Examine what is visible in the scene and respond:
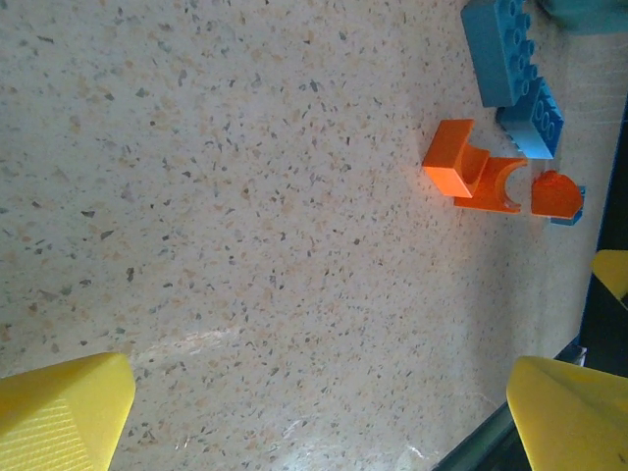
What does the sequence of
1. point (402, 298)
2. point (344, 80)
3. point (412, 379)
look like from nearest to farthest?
point (344, 80)
point (402, 298)
point (412, 379)

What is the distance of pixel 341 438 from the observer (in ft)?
0.676

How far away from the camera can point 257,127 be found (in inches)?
5.40

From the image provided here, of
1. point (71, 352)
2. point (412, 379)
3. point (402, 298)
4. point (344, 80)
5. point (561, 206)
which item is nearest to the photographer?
point (71, 352)

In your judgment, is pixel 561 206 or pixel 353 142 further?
pixel 561 206

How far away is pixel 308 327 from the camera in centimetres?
17.3

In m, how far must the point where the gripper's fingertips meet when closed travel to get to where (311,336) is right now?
0.083

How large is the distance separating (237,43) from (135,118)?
0.043 metres

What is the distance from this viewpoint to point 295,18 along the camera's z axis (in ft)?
0.458

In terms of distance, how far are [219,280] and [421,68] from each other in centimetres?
14.8

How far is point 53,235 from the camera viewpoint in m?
0.101

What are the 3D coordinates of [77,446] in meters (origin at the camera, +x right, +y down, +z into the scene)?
(-0.046, 0.042, 0.074)

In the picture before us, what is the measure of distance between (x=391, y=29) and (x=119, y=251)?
15.1 centimetres

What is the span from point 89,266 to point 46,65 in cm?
5.3

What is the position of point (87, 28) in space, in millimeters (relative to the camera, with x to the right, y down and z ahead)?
(-59, -53, 98)

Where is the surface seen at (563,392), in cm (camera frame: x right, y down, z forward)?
(4.9, 3.1, 7.3)

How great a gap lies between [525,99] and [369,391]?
21.0 centimetres

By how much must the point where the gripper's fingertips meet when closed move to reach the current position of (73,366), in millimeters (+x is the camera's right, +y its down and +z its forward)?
(-53, -6, -11)

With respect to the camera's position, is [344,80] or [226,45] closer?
[226,45]

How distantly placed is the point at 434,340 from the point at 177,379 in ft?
0.597

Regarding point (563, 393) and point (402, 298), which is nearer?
point (563, 393)

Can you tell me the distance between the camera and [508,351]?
0.370 m

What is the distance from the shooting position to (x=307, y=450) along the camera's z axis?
18.8 cm

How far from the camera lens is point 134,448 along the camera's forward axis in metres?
0.127

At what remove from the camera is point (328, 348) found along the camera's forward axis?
0.185 metres

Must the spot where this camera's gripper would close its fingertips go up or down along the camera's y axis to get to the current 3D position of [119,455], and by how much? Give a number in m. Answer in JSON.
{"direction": "down", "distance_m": 0.039}

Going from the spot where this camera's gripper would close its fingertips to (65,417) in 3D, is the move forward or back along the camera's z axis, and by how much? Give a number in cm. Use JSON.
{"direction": "back", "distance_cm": 2.3}
